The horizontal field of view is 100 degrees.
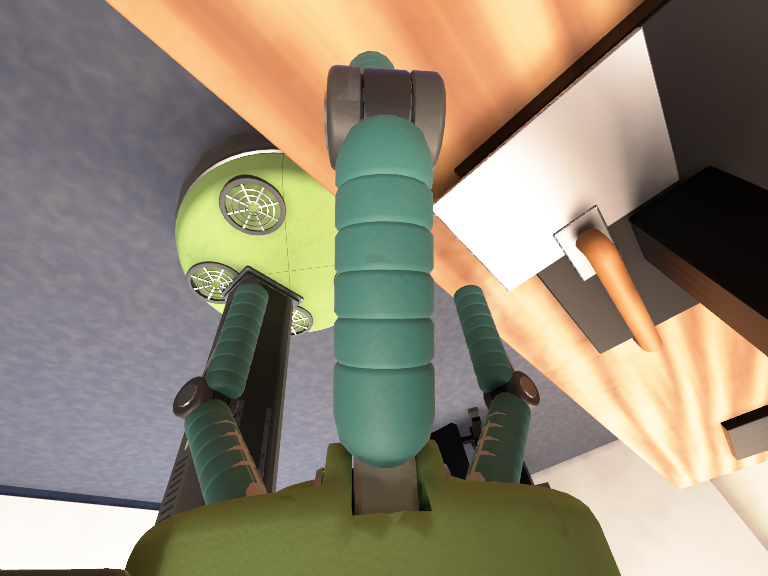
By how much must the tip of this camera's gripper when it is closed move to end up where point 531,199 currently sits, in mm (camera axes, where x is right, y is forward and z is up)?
(94, 61, 35)

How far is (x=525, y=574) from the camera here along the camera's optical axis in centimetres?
3.4

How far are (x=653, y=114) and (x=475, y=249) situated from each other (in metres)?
0.11

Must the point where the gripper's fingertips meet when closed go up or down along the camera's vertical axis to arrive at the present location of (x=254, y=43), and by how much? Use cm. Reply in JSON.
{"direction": "up", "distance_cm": 8.9}

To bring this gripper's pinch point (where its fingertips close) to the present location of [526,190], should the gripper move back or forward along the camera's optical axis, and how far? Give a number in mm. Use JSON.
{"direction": "forward", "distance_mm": 57}

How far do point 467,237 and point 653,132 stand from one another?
11.0 cm

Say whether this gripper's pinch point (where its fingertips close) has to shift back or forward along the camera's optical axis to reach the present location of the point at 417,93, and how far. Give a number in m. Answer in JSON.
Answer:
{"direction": "back", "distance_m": 0.087}

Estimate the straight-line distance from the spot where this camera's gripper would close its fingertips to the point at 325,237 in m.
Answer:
0.68

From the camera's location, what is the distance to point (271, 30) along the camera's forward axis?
139 millimetres

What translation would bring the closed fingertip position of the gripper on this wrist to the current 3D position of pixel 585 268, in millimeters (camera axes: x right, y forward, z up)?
(152, 103, -3)

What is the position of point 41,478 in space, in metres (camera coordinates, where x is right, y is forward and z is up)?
(-1.916, 1.816, -1.066)

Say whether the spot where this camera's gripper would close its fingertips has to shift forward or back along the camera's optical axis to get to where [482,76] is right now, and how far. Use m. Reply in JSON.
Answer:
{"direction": "forward", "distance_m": 0.032}

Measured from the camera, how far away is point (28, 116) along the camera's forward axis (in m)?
0.74

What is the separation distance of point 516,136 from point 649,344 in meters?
0.22

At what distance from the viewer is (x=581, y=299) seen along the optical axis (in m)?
0.26

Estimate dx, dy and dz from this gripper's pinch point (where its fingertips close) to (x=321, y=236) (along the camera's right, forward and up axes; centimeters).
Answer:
(-14.3, 65.0, 10.6)

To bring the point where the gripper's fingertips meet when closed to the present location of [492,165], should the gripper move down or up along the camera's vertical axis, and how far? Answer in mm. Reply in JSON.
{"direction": "up", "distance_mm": 48}

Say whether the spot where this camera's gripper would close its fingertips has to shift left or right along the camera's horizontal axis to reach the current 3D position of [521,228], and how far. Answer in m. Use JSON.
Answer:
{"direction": "right", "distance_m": 0.094}

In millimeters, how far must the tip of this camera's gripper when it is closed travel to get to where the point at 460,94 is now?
100

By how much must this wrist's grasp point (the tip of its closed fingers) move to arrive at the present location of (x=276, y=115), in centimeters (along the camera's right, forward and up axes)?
(-4.5, 3.0, 6.8)
